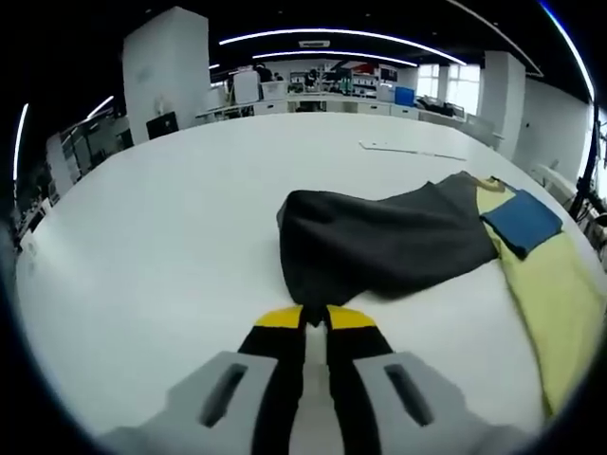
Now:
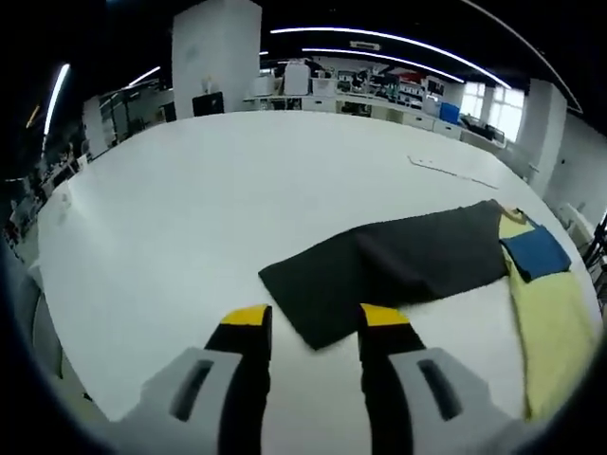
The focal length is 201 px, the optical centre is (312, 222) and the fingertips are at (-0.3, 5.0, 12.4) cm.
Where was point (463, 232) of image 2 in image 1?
[437, 212]
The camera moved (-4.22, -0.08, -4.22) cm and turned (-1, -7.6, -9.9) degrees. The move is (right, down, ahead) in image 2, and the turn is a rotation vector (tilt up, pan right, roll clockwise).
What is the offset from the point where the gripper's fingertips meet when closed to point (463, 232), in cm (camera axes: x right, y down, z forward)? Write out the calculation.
Match in image 1: (437, 212)
Lens distortion: too large to triangulate
Depth by eye: about 22.7 cm
Right of the camera: about 21.5 cm
Down from the camera: about 1.5 cm
From the fingertips = (right, down, depth) - fingertips = (21.5, 1.5, 22.7) - (-0.3, 5.0, 12.4) = (21.8, -3.5, 10.3) cm
Between the fingers? no
